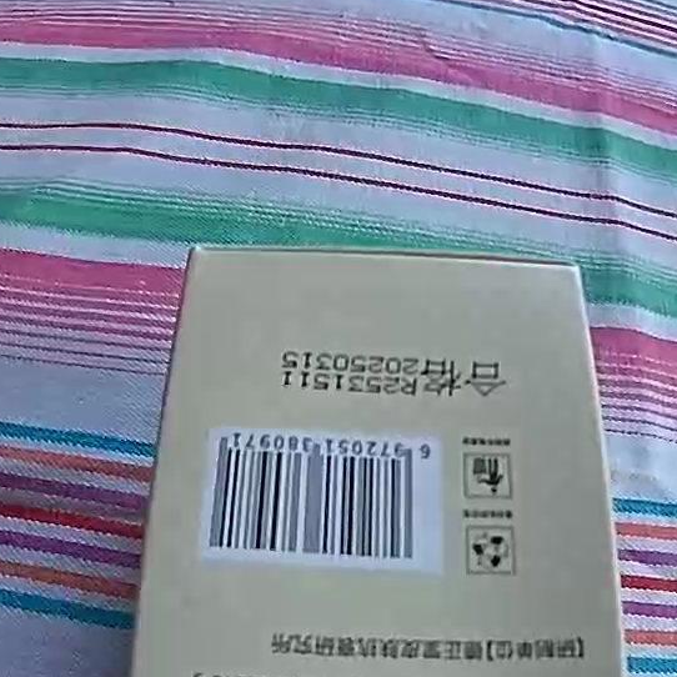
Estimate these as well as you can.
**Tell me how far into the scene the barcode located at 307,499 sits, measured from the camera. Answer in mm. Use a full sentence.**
The barcode located at 307,499 lies at roughly 81 millimeters from the camera.

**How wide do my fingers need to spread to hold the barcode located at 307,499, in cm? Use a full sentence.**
The barcode located at 307,499 is approximately 1.4 centimeters in width.

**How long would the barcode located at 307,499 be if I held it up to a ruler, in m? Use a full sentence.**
The object referred to as the barcode located at 307,499 is roughly 0.024 meters long.

